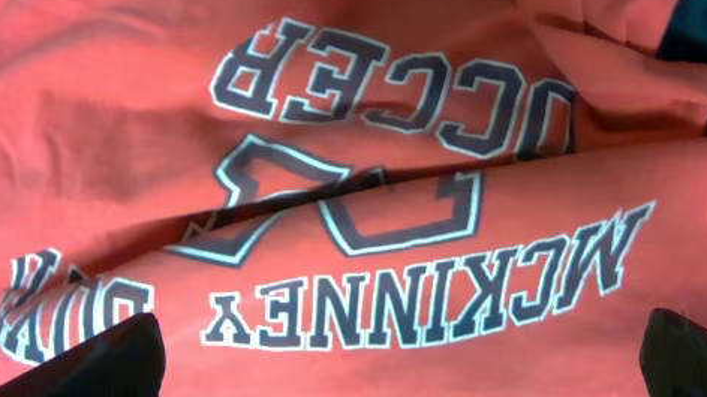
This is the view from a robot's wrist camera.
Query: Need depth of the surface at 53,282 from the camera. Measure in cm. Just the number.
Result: 24.8
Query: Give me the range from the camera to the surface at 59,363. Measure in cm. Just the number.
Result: 7.6
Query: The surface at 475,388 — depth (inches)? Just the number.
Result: 9.2
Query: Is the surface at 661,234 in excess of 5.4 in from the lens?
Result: Yes.
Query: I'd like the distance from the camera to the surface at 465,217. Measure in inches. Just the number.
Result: 8.2
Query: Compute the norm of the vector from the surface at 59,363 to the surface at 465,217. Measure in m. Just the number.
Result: 0.163
